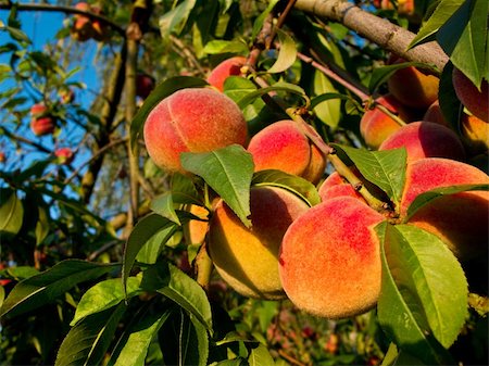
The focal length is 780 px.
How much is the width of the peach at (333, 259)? The real width of the peach at (333, 259) is roughly 6.3 cm.
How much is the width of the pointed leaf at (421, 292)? The real width of the pointed leaf at (421, 292) is roughly 5.1 cm.
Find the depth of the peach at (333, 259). From the viewpoint of this photo, the peach at (333, 259) is 47.6 cm away.
